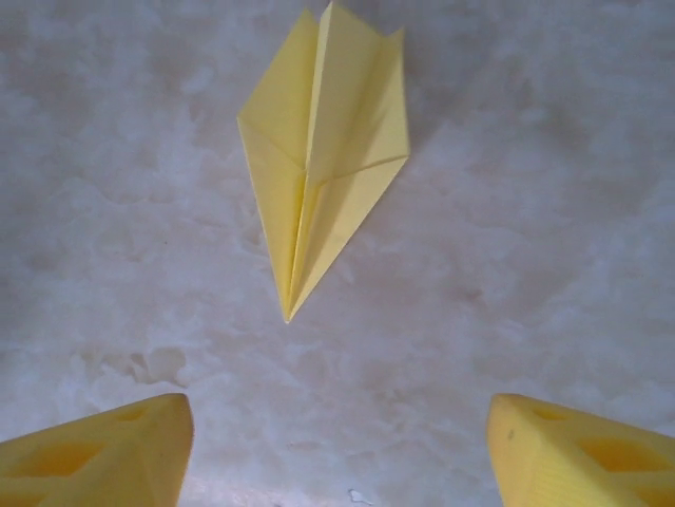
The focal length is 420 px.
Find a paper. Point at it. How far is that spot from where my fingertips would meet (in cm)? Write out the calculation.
Where the fingertips would meet: at (340, 415), depth ≈ 9.3 cm
Paper: at (322, 121), depth ≈ 25.1 cm
Ahead = object depth − fingertip depth = 25.1 − 9.3 = 15.8 cm
Right of the fingertips ≈ -1.0 cm
Down from the fingertips ≈ -11.8 cm
Total distance = √(ahead² + right² + down²) = √(15.8² + (-1.0)² + (-11.8)²) = 19.7 cm
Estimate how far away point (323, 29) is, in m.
0.233
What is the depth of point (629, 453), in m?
0.070
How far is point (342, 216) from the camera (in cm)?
27.3
